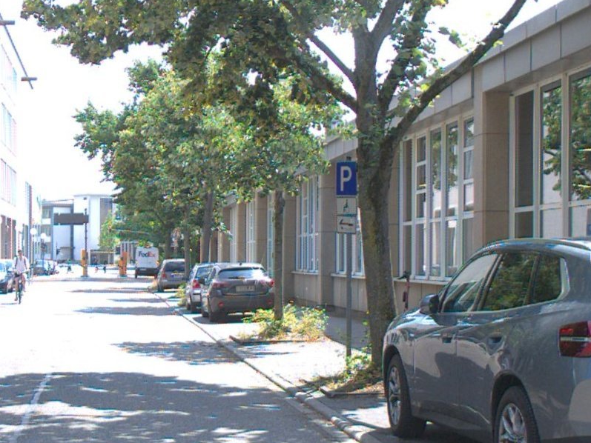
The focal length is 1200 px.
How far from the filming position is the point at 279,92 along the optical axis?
2187 centimetres

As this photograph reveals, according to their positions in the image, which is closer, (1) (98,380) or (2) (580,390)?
(2) (580,390)

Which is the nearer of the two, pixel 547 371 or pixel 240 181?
pixel 547 371

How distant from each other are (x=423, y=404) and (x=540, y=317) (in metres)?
2.42

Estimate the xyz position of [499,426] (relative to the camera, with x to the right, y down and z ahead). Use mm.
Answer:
(1383, 1338, 8402)

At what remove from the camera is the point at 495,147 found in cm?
2071

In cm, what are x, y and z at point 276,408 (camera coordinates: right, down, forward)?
(-20, 193, 1294)

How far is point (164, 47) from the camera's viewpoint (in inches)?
701

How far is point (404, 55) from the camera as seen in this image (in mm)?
14939

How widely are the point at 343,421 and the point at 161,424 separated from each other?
5.79 ft

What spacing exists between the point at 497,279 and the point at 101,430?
3906 millimetres

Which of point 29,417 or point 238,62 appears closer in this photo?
point 29,417

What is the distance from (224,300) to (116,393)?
659 inches

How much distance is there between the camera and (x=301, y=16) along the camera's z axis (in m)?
15.3

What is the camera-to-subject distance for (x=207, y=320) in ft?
103

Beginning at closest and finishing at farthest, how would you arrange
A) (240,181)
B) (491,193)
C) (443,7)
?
1. (443,7)
2. (491,193)
3. (240,181)

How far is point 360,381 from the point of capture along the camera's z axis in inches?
568

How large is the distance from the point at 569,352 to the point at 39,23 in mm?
8278

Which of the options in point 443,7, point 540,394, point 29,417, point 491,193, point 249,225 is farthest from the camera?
point 249,225

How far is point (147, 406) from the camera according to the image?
510 inches

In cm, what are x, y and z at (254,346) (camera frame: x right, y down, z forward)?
(-76, 222, 2236)

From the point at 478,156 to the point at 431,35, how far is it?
18.8 feet

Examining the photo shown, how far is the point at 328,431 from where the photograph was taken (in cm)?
1125
